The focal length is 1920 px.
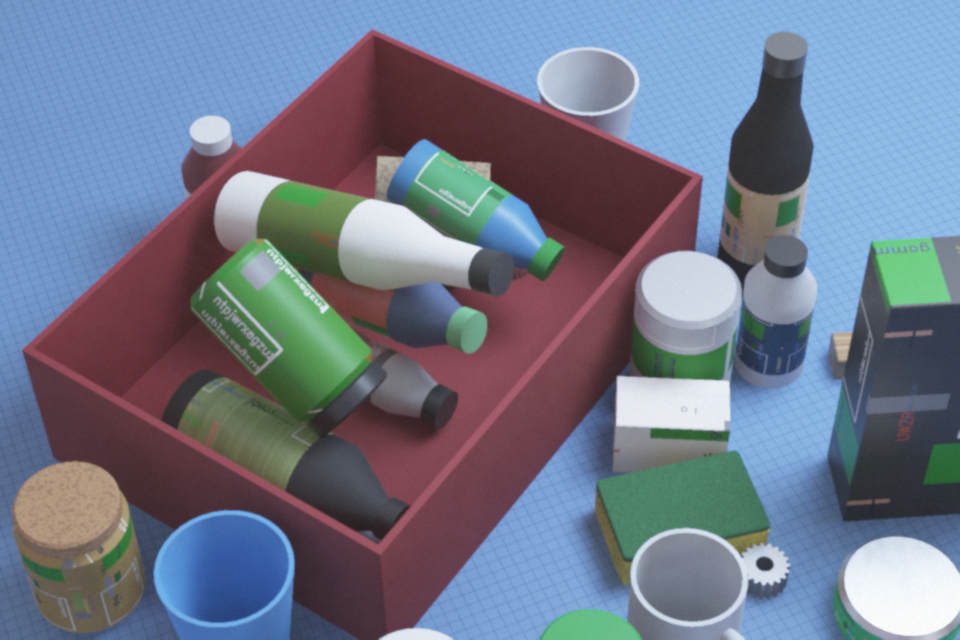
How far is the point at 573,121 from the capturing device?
1.440 meters

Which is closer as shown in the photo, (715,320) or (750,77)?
(715,320)

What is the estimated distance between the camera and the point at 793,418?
4.604ft

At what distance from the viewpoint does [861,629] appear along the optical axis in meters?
1.251

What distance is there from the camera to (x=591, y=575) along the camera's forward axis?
1.315m

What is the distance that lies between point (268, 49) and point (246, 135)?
0.110 meters

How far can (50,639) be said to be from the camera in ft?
4.218

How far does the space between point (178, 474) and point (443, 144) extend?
1.317 ft

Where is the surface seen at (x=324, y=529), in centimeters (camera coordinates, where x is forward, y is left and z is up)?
(120.6, 9.8, -13.2)

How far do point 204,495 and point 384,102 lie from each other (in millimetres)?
419

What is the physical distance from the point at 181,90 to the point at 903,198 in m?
0.614

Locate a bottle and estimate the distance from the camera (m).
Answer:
[283,451], 1.290 m

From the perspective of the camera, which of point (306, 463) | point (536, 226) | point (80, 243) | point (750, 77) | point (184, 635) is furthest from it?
point (750, 77)

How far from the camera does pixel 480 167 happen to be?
1.462 meters

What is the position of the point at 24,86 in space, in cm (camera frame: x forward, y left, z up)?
(165.3, 39.2, 20.1)

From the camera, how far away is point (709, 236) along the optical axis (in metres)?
1.526

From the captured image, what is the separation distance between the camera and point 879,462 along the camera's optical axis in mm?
1291

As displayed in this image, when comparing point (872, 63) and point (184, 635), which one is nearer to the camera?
point (184, 635)
